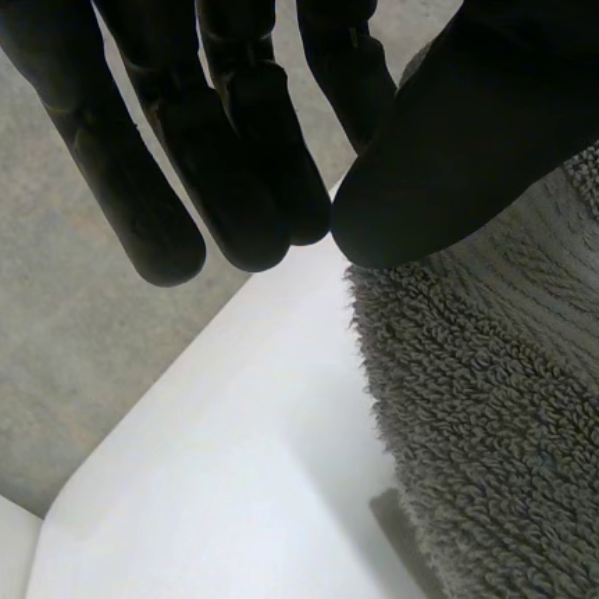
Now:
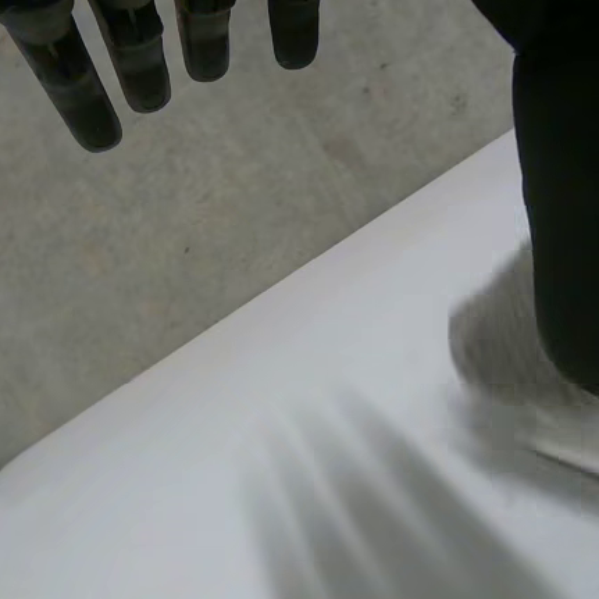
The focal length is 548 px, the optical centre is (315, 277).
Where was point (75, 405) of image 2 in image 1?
[121, 402]
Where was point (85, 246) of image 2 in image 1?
[82, 213]
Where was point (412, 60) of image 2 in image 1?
out of view
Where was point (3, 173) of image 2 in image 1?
out of view
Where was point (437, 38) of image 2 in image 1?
out of view
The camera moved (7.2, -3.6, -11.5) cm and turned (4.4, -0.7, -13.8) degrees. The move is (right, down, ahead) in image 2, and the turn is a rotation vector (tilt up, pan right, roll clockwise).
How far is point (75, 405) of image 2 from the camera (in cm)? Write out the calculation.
Same point in image 1: (121, 402)
Lens distortion: small
With the camera's turn undone = (121, 402) rotated by (-4.4, 0.7, 13.8) degrees = (96, 396)
Parallax in x = 96 - 75 = 21 px
Pixels from centre = 96 - 315 = -219 px
Depth = (focal length · move right - pixels from centre · move ahead) / parallax = (548 · 7.2 - (-219) · (-11.5)) / 21 = (3945.6 - 2518.5) / 21 = 1427.1 / 21 = 68.0 cm
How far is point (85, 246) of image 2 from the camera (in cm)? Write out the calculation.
Same point in image 1: (82, 213)
Lens distortion: small
With the camera's turn undone = (82, 213) rotated by (-4.4, 0.7, 13.8) degrees = (109, 203)
Parallax in y = 203 - 246 = -43 px
Pixels from centre = 203 - 277 = -74 px
Depth = (focal length · move down - pixels from centre · move ahead) / parallax = (548 · (-3.6) - (-74) · (-11.5)) / (-43) = (-1972.8 - 851) / (-43) = -2823.8 / (-43) = 65.7 cm
